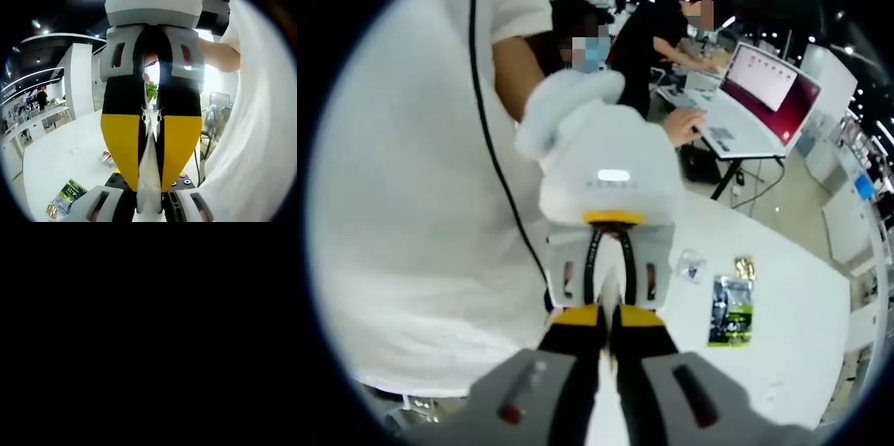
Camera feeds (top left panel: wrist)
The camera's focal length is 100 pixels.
[INFO] camera depth of the surface at x=81, y=159: 14 inches.
[INFO] foreground pick, the surface at x=92, y=129 vs the surface at x=215, y=111: The surface at x=92, y=129.
[INFO] closer to viewer the surface at x=179, y=58 vs the surface at x=216, y=123: The surface at x=179, y=58.
[INFO] the surface at x=73, y=128 z distance from camera: 26 inches.
[INFO] distance from camera to the surface at x=82, y=180: 10 inches.
